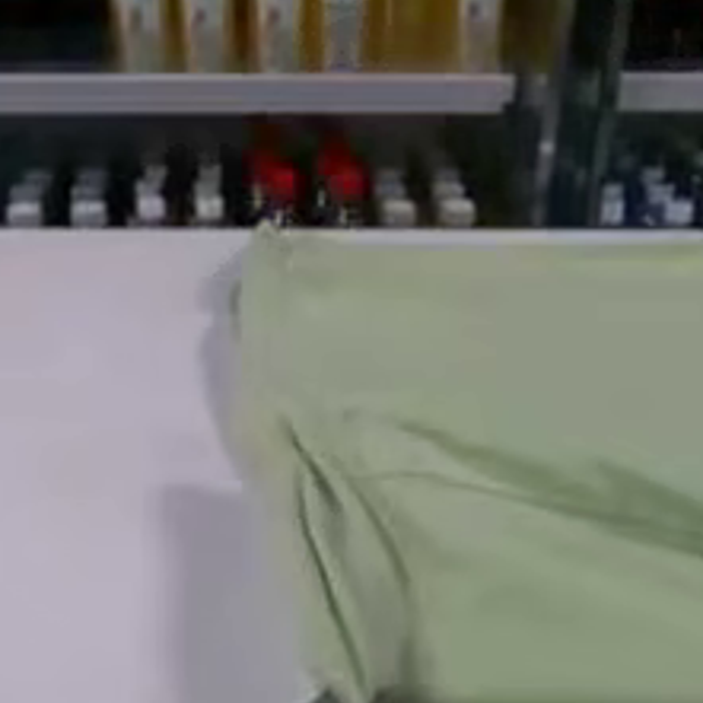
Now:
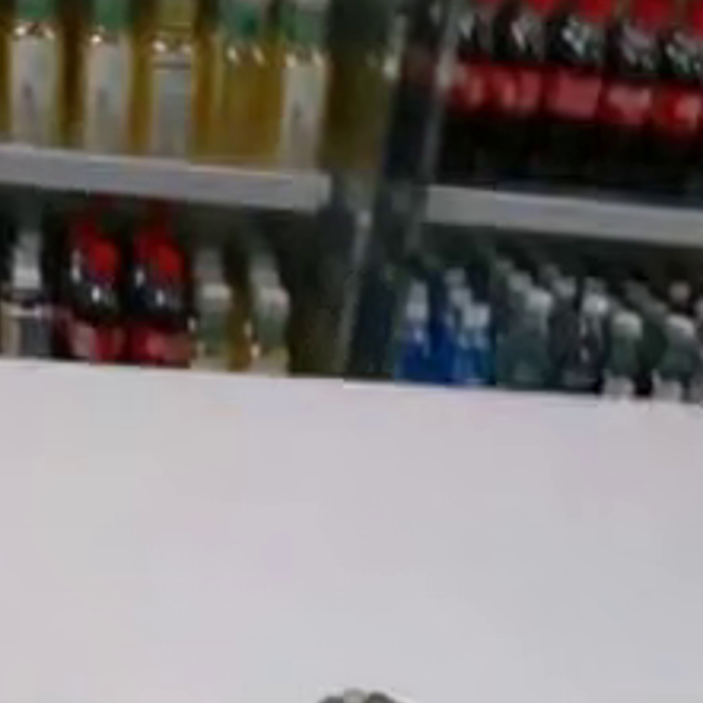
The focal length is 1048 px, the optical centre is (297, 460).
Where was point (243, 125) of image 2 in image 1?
[419, 30]
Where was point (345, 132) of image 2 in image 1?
[526, 26]
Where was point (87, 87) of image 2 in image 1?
[258, 7]
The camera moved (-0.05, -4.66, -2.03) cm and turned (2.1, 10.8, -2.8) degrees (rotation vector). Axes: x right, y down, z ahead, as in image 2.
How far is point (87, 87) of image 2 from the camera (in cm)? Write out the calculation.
In image 1: (258, 7)
Lens distortion: small
With the camera's turn undone = (258, 7) rotated by (-2.1, -10.8, 2.8) degrees = (80, 36)
Shift in y = 36 - 87 = -51 px
Pixels from centre = 36 - 460 = -424 px
Depth = (focal length · move down - pixels from centre · move ahead) / shift = (1048 · (-4.66) - (-424) · (-2.03)) / (-51) = (-4883.68 - 860.72) / (-51) = -5744.4 / (-51) = 112.6 cm
